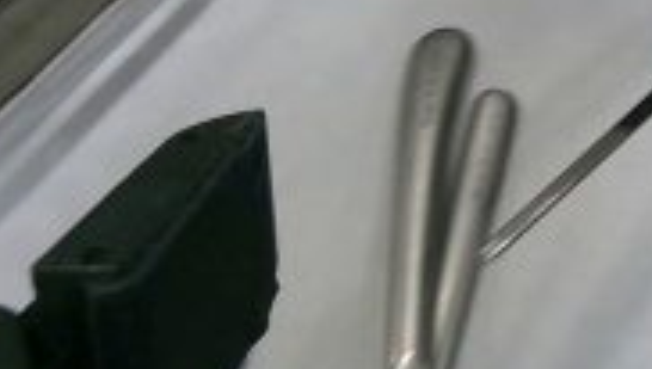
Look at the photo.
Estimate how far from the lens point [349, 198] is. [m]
0.22 m.
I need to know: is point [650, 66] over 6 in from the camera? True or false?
True.
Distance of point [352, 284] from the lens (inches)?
8 in.
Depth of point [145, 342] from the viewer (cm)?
7 cm.
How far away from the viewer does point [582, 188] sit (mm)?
211 mm.
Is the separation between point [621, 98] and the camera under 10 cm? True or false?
False.
